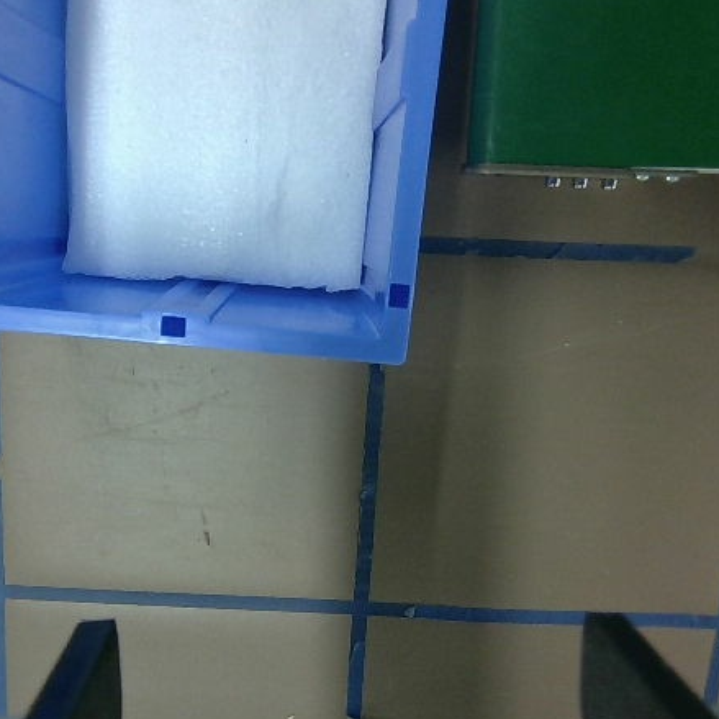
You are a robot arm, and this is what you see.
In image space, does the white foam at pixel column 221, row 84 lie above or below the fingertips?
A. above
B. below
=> A
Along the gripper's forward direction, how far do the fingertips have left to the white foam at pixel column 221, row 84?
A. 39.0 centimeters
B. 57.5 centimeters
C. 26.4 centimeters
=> C
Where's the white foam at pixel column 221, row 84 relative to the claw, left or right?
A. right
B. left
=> B
